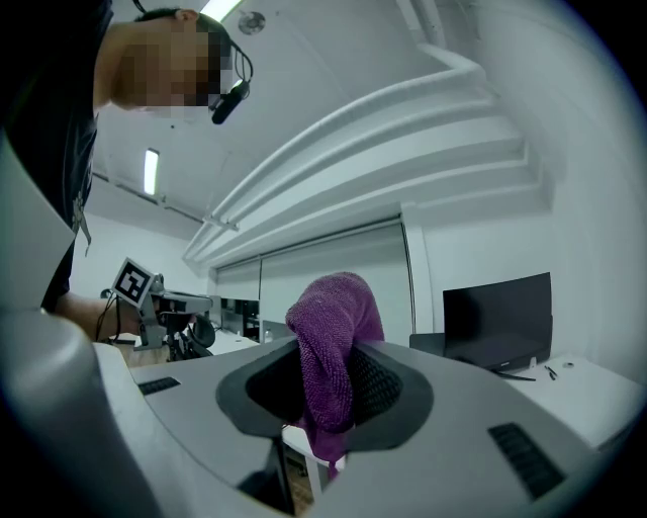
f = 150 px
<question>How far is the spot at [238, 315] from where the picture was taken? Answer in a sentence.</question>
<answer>The camera sees the spot at [238, 315] at a depth of 5.0 ft.</answer>
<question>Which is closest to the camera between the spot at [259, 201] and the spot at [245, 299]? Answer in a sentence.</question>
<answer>Depth-wise, of the spot at [259, 201] and the spot at [245, 299], the nearer is the spot at [259, 201].</answer>
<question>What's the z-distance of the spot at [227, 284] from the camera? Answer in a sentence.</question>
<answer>The distance from the camera to the spot at [227, 284] comes out to 7.7 ft.</answer>
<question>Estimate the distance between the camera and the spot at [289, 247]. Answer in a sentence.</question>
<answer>The depth of the spot at [289, 247] is 5.3 ft.</answer>
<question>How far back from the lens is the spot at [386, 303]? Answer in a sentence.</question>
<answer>The estimated depth of the spot at [386, 303] from the camera is 3.3 ft.</answer>
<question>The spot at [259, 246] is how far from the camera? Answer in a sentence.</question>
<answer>In this image, the depth of the spot at [259, 246] is roughly 5.5 ft.</answer>
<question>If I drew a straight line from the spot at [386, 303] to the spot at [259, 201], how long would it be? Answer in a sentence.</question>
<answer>As the crow flies, the spot at [386, 303] to the spot at [259, 201] is 4.2 ft.</answer>
